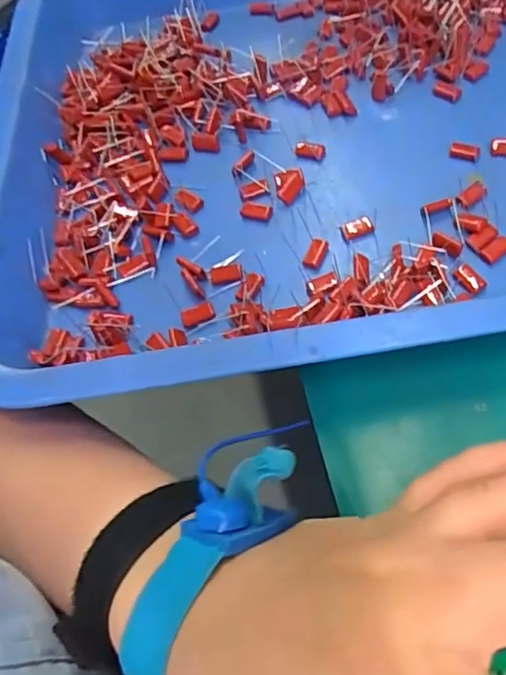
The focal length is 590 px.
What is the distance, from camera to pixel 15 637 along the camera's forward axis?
0.659 feet

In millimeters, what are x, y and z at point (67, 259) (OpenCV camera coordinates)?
(-90, -39, 329)

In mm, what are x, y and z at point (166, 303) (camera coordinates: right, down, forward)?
(-38, -15, 302)

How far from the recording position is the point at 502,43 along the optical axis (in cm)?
35.7

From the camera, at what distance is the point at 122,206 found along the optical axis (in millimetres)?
339

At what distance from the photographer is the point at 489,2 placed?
0.366m

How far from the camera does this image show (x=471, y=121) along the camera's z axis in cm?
31.9

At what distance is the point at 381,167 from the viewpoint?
1.063 ft

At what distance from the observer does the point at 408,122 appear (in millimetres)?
337

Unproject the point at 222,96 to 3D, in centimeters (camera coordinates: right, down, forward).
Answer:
(-1.2, -14.1, 36.6)

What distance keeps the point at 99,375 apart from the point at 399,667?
0.545 ft

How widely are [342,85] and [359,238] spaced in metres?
0.115

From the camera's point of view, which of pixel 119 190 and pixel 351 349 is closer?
pixel 351 349

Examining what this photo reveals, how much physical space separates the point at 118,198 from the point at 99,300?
0.065 meters

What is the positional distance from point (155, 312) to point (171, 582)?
0.494 feet

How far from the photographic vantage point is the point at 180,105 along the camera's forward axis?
1.226 feet

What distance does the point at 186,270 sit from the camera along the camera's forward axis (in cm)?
30.5

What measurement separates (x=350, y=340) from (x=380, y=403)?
4.7 cm

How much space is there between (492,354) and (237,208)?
157 mm
